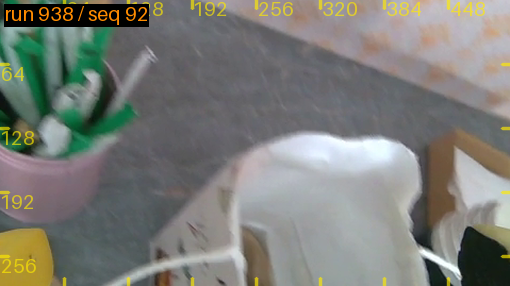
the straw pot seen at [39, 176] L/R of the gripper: left
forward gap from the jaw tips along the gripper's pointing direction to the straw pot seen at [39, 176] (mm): 173
